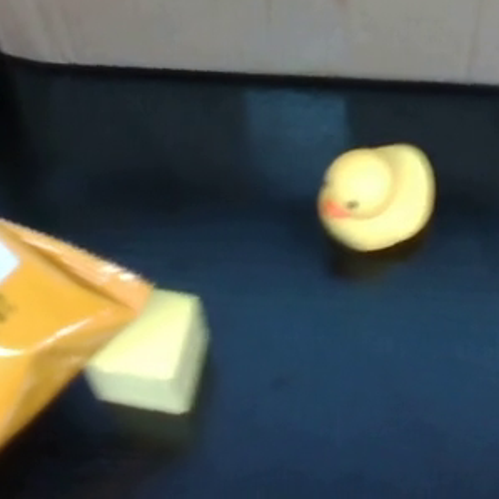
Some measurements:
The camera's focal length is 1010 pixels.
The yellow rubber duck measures 0.051 m across.
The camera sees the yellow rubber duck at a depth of 0.421 m.
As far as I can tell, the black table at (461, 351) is 0.411 m from the camera.
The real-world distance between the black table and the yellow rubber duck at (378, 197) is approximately 0.070 m.
